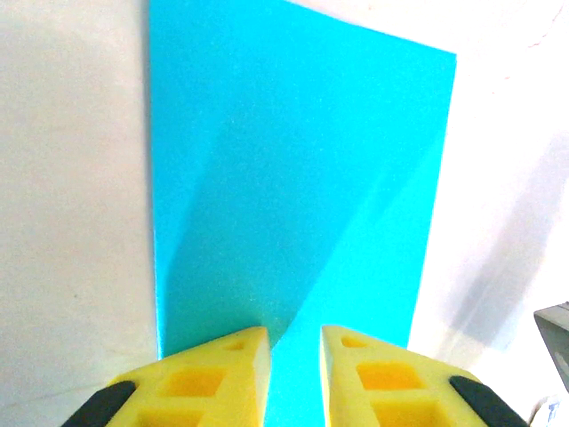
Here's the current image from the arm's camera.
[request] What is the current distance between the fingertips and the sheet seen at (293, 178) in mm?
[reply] roughly 44 mm
